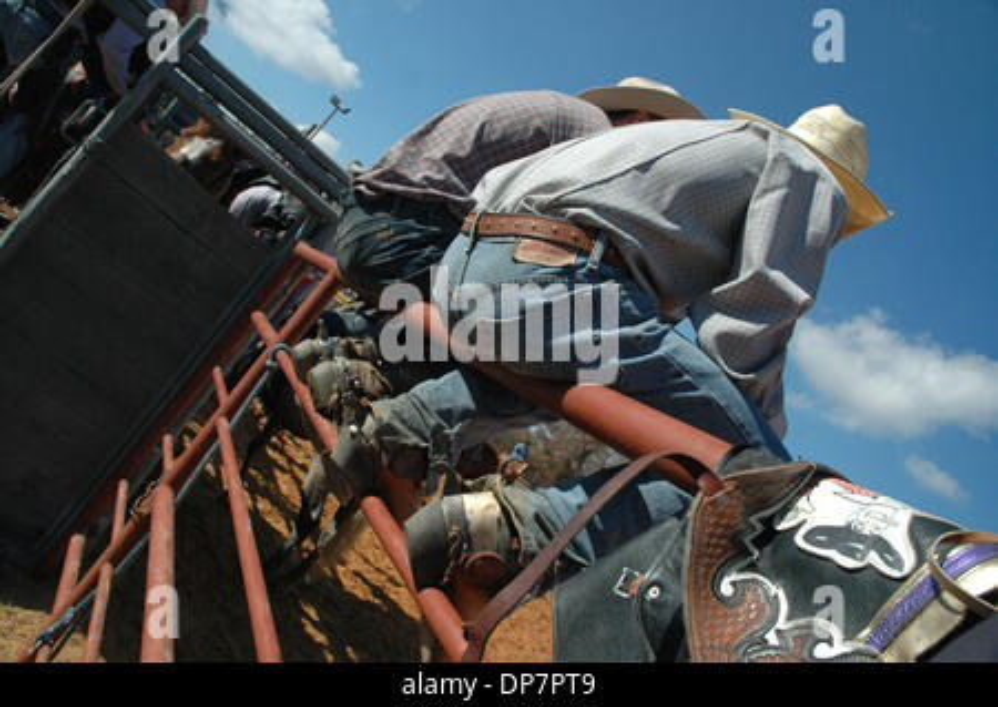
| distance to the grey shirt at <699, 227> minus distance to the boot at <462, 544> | 0.30 m. |
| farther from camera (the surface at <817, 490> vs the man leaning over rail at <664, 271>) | The man leaning over rail at <664, 271>. |
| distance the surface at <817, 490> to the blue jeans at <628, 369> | 0.52 m. |
